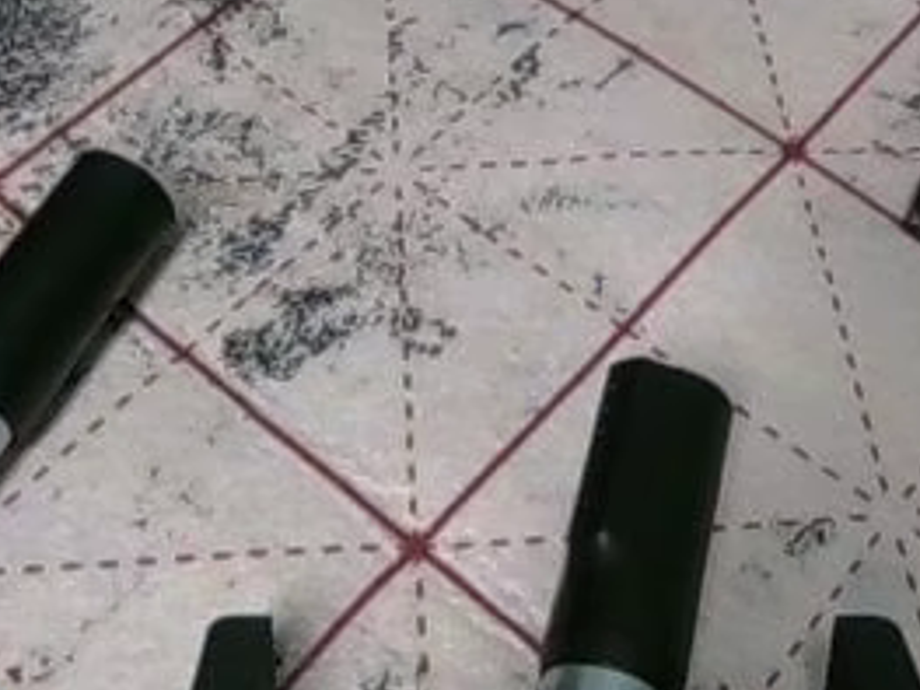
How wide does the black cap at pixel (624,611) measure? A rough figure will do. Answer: 2 cm
